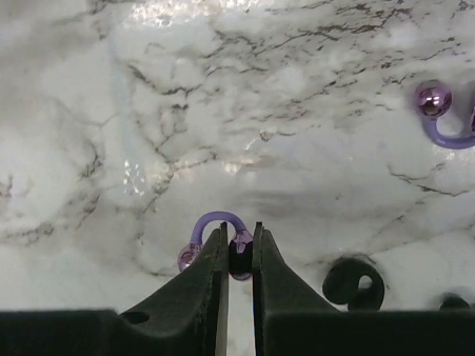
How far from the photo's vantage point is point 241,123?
16.6 cm

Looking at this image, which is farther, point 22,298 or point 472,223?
point 22,298

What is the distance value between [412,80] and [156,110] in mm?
100

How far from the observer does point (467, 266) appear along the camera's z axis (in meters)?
0.16

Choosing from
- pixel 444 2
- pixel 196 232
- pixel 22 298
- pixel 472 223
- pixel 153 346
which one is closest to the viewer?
pixel 153 346

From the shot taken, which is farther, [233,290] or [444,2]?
[233,290]

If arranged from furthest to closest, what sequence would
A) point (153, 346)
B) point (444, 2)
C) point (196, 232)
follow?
1. point (196, 232)
2. point (444, 2)
3. point (153, 346)

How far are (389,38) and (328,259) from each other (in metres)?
0.09

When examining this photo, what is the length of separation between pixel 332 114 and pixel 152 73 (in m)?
0.07

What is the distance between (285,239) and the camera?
0.587 feet

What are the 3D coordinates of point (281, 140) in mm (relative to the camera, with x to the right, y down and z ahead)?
(17, -15, 164)

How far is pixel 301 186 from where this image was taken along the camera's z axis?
168 mm

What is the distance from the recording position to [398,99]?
5.75 inches

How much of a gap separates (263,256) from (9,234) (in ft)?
0.54

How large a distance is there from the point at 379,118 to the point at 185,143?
7.9cm

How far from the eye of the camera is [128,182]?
190mm

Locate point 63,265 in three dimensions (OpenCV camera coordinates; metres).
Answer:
(-0.091, 0.046, 0.220)

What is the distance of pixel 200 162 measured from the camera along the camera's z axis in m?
0.18

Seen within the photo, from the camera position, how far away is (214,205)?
182 mm

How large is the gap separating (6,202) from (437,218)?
204mm

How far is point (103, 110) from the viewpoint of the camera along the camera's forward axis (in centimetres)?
18.0

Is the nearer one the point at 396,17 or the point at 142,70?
the point at 396,17

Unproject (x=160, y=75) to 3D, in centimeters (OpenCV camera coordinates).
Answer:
(-3.0, -4.1, 16.8)
